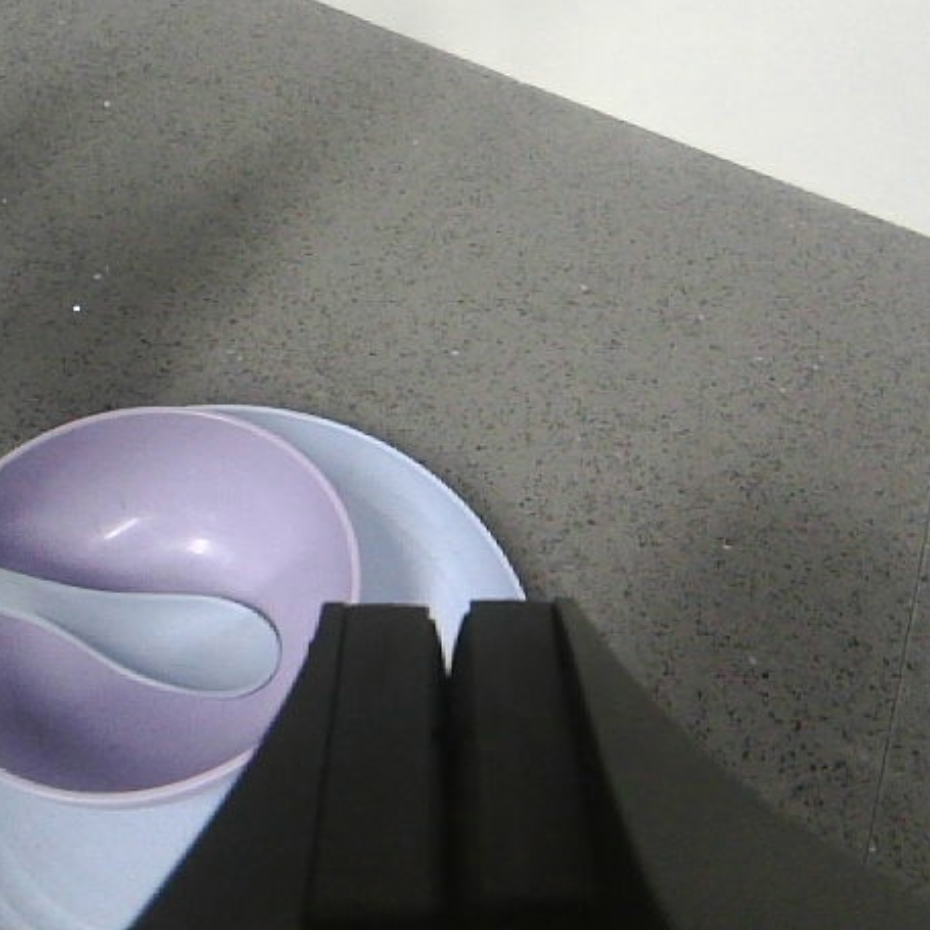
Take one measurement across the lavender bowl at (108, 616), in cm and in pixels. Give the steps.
Real size ≈ 13.0 cm
Endpoints: (3, 773), (241, 421)
Size in pixels = √((241 − 3)² + (773 − 421)²) = 425 px
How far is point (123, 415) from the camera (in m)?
0.350
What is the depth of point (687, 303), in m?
0.513
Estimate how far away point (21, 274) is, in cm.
46.3
